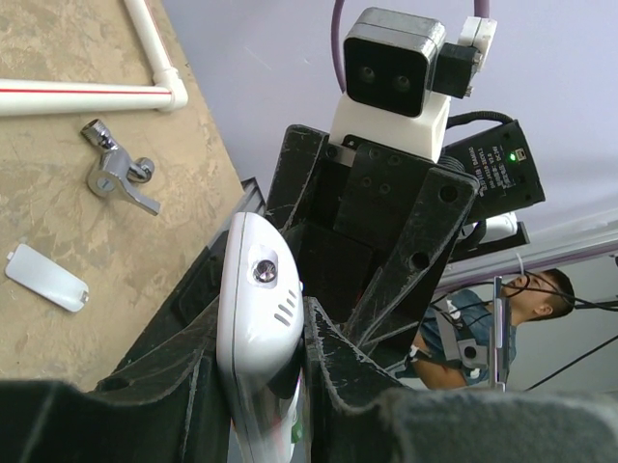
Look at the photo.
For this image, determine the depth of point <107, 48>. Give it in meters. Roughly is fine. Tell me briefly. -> Seen from the camera, point <107, 48> lies at a depth of 0.44 meters.
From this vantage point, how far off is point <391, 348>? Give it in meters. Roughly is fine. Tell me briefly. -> Point <391, 348> is at a depth of 0.21 meters.
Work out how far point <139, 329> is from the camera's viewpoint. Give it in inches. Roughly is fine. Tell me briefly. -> The z-distance from the camera to point <139, 329> is 15 inches.
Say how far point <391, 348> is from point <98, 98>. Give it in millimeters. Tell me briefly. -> The distance from point <391, 348> to point <98, 98> is 331 millimeters.
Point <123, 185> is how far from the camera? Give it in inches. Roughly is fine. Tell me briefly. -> The estimated depth of point <123, 185> from the camera is 14 inches.
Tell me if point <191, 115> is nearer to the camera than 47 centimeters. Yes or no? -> No.
